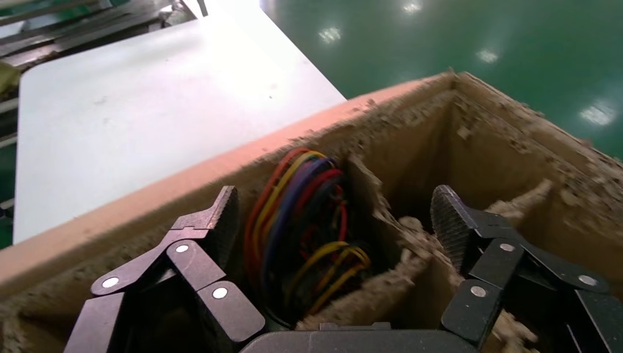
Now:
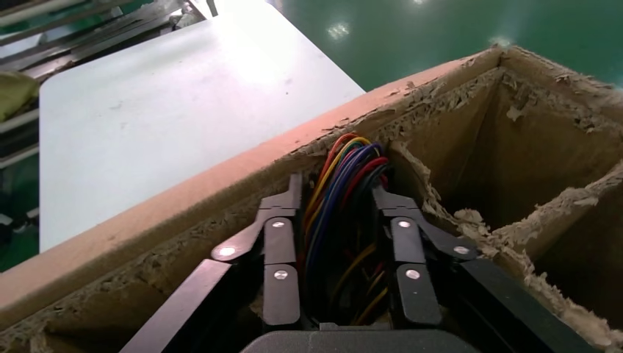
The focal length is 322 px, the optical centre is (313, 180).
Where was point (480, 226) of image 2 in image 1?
[419, 232]
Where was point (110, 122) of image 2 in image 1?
[93, 117]
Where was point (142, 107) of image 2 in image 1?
[126, 103]
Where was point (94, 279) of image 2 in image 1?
[67, 268]
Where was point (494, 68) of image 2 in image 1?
[448, 91]
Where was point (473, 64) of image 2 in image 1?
[429, 87]
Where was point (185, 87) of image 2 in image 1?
[170, 86]
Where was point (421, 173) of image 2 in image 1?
[372, 184]
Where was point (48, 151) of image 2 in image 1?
[27, 142]
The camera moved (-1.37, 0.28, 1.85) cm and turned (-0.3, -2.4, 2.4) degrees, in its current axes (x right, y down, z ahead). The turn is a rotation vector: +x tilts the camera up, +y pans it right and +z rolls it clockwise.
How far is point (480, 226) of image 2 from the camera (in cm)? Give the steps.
In image 1: (419, 232)
Lens distortion: small
Without the rotation = (419, 232) rotated by (0.3, 2.4, -2.4) degrees = (436, 226)
Shift in x = 436 - 480 = -44 px
Pixels from centre = 436 - 313 = 123 px
Depth = (focal length · move right - pixels from centre · move ahead) / shift = (322 · (-1.37) - 123 · 1.85) / (-44) = (-441.14 - 227.55) / (-44) = -668.69 / (-44) = 15.2 cm
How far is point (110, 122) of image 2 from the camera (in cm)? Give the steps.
In image 1: (93, 117)
Lens distortion: small
Without the rotation = (93, 117) rotated by (0.3, 2.4, -2.4) degrees = (110, 126)
Shift in y = 126 - 122 = 4 px, too small to triangulate
Depth ≈ 62.3 cm
